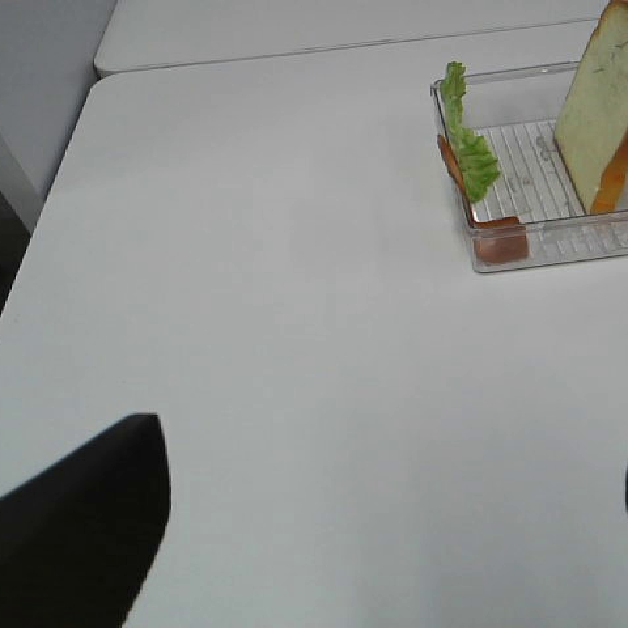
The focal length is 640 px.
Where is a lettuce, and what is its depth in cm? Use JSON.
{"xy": [475, 160], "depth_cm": 50.3}
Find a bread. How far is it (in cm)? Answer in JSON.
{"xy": [606, 121], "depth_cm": 46.7}
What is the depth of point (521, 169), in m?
0.548
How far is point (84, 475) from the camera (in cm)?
9.3
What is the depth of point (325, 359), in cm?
43.3
